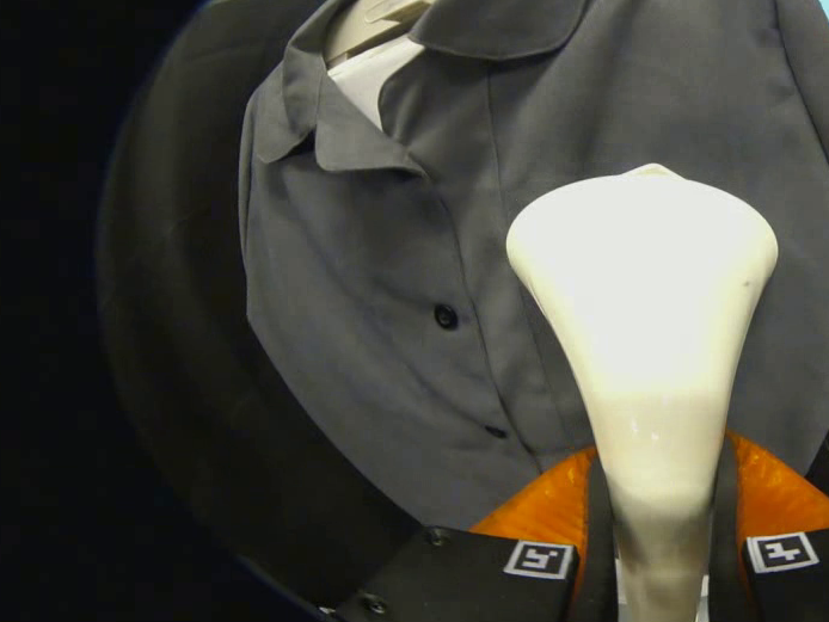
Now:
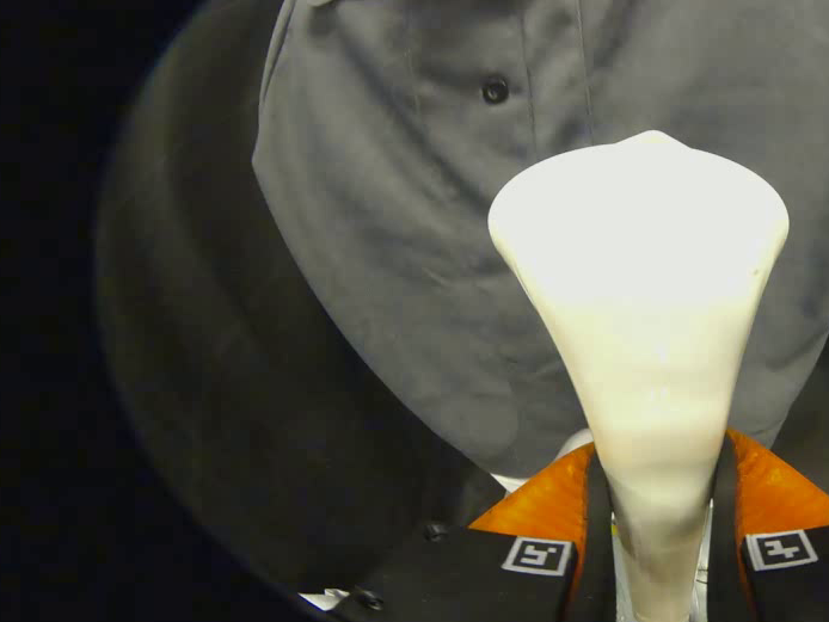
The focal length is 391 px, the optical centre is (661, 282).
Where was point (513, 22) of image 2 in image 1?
[446, 238]
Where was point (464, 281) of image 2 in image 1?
[446, 451]
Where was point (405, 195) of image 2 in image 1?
[384, 382]
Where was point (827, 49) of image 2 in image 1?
[797, 261]
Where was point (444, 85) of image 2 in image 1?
[396, 298]
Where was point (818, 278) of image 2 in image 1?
hidden
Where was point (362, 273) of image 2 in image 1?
[358, 427]
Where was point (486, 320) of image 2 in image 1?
[469, 479]
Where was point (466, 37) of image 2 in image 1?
[405, 252]
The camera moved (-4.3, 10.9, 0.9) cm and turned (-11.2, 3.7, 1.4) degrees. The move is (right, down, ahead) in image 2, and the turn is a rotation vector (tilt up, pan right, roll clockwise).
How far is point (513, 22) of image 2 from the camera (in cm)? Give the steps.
Match in image 1: (446, 238)
Lens distortion: too large to triangulate
Estimated depth ≈ 15.9 cm
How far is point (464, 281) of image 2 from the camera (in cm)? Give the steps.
Match in image 1: (446, 451)
Lens distortion: too large to triangulate
Estimated depth ≈ 25.4 cm
